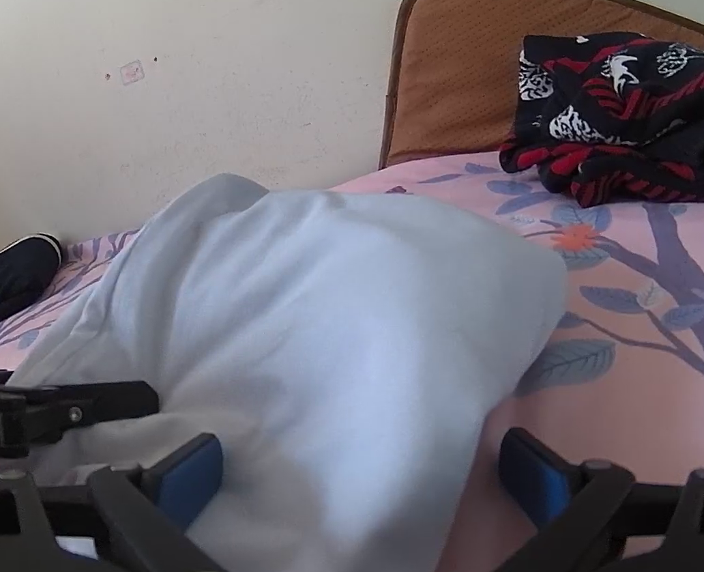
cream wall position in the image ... 164,19
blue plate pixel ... Not in view.
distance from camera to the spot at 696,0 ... 317 mm.
